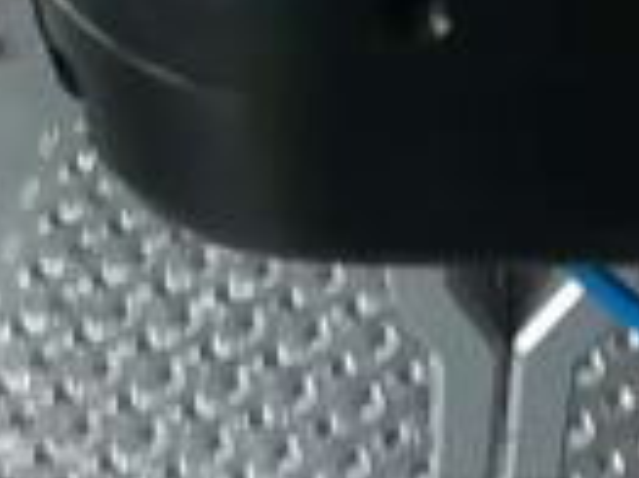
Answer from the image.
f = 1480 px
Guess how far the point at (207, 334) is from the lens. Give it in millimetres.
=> 439 millimetres
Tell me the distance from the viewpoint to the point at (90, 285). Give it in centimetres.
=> 45.4 centimetres
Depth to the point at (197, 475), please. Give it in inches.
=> 16.3 inches
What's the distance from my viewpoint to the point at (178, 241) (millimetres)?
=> 461 millimetres
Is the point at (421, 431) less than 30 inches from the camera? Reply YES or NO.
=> YES
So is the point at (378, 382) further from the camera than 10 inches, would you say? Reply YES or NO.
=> YES
